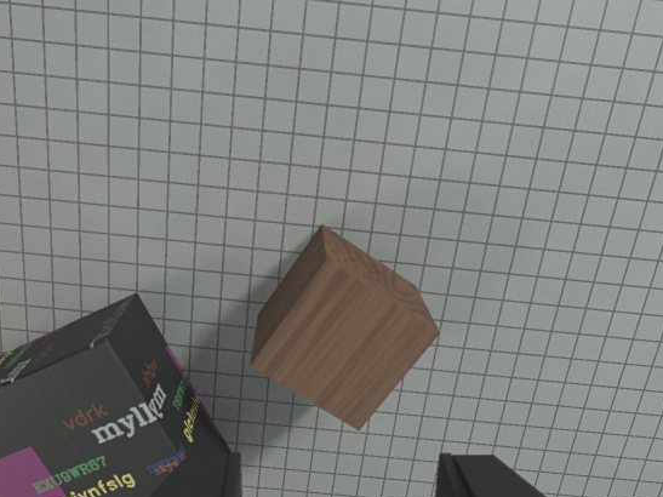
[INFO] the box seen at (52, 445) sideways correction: Left: 8.1 cm.
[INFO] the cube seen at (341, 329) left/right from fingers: Right: 0.5 cm.
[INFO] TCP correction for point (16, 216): Left: 9.9 cm / up: 2.9 cm.
